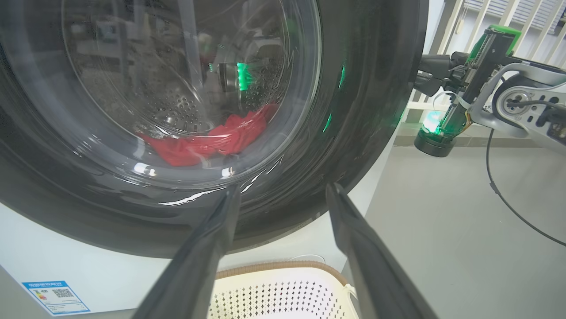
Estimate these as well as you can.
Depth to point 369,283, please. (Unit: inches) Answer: 2.5 inches
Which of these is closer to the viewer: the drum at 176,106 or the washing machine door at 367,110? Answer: the washing machine door
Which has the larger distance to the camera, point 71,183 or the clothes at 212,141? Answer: the clothes at 212,141
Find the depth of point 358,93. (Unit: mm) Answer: 242 millimetres
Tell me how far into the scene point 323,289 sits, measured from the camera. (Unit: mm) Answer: 422 millimetres
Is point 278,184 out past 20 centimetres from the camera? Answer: yep
